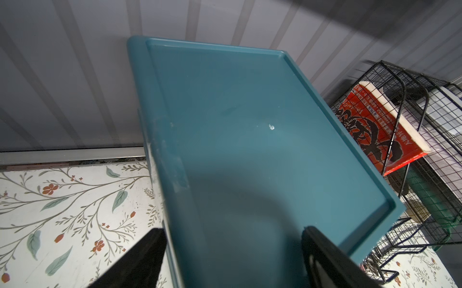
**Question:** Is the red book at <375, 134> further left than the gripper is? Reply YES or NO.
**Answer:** NO

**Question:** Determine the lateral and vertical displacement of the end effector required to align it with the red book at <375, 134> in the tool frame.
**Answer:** 10.0 in to the right; 1.0 in down

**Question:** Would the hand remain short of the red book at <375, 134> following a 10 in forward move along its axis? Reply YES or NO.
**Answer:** NO

